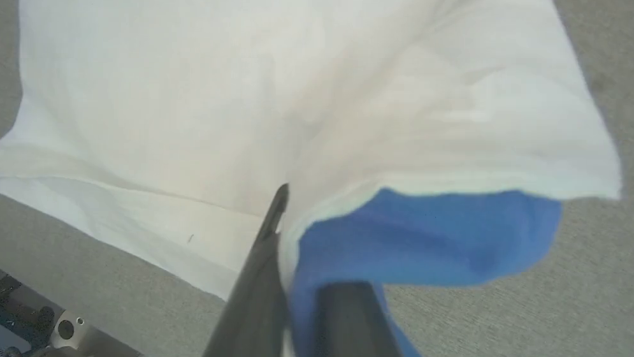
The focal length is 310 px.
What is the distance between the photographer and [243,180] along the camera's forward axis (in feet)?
0.56

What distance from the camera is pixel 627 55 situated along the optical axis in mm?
172

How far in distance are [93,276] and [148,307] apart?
1.64 inches

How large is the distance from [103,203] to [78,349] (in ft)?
1.31

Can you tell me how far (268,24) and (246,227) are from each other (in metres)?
0.11

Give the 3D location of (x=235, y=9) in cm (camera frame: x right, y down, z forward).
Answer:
(-4.2, -8.8, 15.6)

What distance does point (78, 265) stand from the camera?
0.627ft

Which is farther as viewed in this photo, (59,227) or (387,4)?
(59,227)

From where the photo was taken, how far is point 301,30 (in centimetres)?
15.7

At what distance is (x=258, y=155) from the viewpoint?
6.63 inches

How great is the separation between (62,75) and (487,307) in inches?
10.52

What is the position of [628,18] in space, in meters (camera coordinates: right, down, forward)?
(0.171, -0.088, 0.172)

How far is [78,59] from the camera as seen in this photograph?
160 millimetres

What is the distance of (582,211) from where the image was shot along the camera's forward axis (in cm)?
17.2

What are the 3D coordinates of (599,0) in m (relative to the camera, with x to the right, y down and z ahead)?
(0.154, -0.097, 0.171)

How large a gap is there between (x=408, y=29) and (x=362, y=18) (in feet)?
0.08

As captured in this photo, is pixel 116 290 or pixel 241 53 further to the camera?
pixel 116 290

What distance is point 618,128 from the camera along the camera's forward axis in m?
0.17

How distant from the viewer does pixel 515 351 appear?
0.586 ft

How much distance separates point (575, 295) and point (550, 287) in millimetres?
16
